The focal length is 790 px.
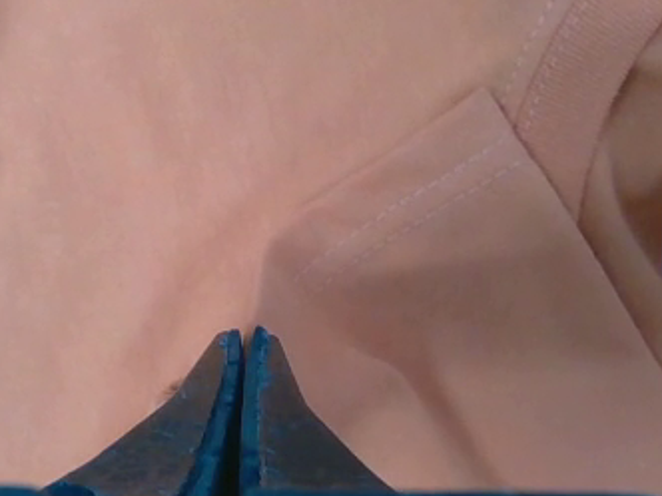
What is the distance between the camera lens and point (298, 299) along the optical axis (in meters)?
0.196

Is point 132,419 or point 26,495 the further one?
point 132,419

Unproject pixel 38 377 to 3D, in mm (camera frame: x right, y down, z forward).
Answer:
(-78, 35, 203)

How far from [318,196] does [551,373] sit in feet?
0.241

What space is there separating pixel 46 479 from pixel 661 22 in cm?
19.1

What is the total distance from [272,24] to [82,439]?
11.9 cm

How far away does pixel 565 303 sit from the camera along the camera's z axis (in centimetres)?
19.5

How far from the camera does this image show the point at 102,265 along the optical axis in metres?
0.198

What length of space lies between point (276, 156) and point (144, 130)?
0.033 m

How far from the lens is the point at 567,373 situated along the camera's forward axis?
0.655 feet

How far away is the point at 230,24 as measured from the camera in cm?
18.8

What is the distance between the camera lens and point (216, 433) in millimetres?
97

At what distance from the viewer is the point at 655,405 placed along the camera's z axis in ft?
0.656

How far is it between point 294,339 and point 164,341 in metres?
0.034

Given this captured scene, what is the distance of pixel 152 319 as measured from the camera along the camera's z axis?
0.656 ft

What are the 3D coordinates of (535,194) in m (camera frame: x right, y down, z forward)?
(0.048, -0.013, 0.189)

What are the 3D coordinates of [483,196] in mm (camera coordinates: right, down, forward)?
(36, -12, 191)

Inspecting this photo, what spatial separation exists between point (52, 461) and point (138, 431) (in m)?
0.127

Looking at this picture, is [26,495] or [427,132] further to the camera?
[427,132]

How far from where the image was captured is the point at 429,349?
199 millimetres
